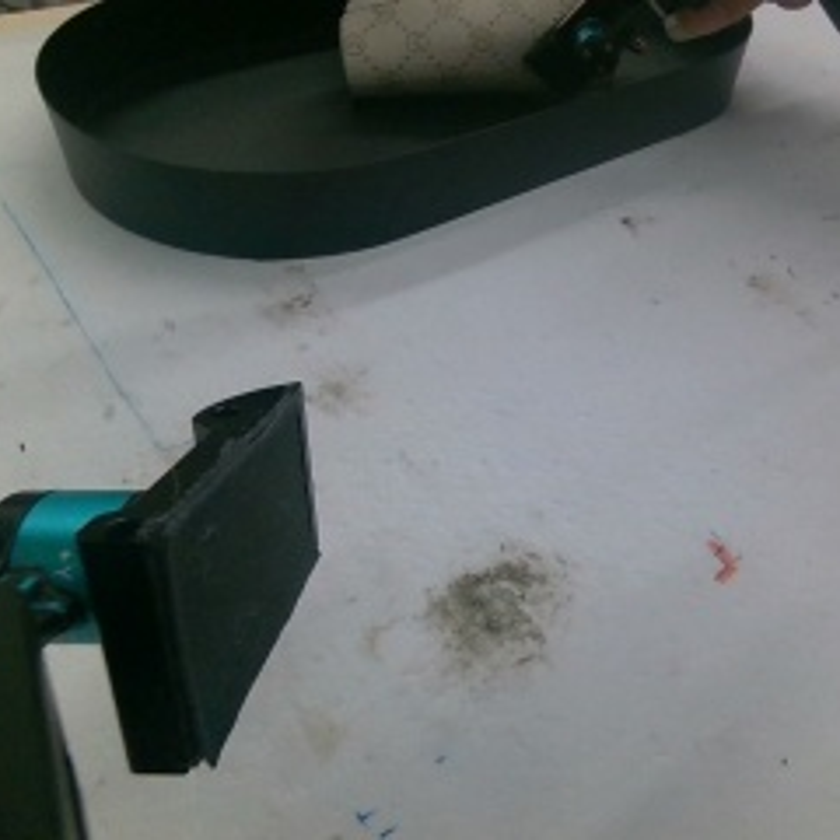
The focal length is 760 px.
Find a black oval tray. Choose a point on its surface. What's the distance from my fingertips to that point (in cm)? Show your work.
Where the fingertips would meet: pixel (593, 470), depth ~ 11.4 cm
Black oval tray: pixel (243, 194), depth ~ 21.8 cm
Forward = object depth - fingertip depth = 21.8 - 11.4 = 10.4 cm
Right of the fingertips ~ -9.2 cm
Down from the fingertips ~ -7.3 cm
Straight-line distance = sqrt(forward**2 + right**2 + down**2) = sqrt(10.4**2 + (-9.2)**2 + (-7.3)**2) = 15.7 cm
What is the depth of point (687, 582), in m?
0.173
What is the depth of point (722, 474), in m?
0.195
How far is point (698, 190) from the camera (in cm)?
28.9
